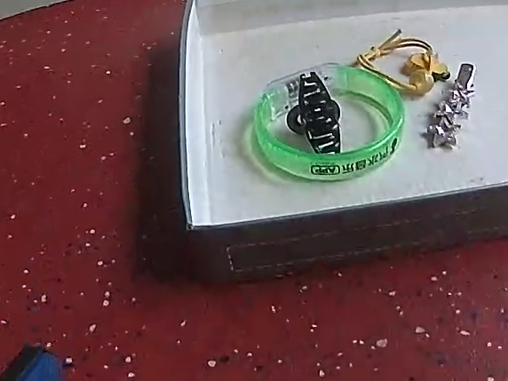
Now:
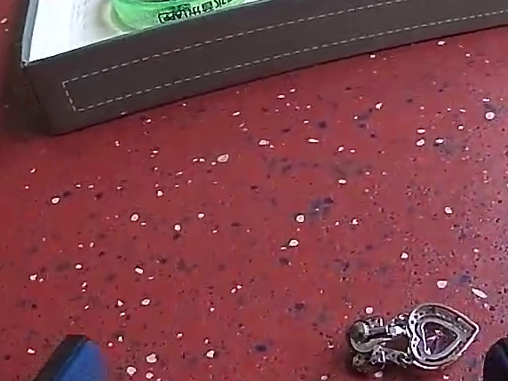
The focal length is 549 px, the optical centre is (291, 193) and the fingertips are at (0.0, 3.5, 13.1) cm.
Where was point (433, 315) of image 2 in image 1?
out of view
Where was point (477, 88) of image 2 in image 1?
out of view
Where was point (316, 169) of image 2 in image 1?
[467, 364]
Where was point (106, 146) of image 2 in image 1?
[262, 310]
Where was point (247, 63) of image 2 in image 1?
[405, 243]
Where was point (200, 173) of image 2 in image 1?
[360, 357]
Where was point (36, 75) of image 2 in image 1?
[201, 237]
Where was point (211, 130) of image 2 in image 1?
[369, 310]
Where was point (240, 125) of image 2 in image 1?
[396, 308]
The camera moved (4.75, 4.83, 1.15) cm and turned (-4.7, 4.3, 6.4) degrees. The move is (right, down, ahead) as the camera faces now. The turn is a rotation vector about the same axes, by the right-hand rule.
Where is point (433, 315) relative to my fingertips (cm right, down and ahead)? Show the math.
Same point in image 1: out of view, so can't triangulate
Estimated depth ≈ 14.1 cm
Right of the camera ≈ 3.8 cm
Down from the camera ≈ 3.3 cm
From the fingertips = (right, down, depth) - fingertips = (3.8, 3.3, 14.1) - (0.0, 3.5, 13.1) = (3.8, -0.2, 1.0) cm
Between the fingers? maybe
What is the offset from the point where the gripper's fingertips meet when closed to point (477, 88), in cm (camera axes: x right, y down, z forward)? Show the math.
Same point in image 1: out of view, so can't triangulate
Estimated depth ≈ 20.3 cm
Right of the camera ≈ 7.3 cm
Down from the camera ≈ -4.1 cm
From the fingertips = (right, down, depth) - fingertips = (7.3, -4.1, 20.3) - (0.0, 3.5, 13.1) = (7.3, -7.6, 7.2) cm
Between the fingers? no
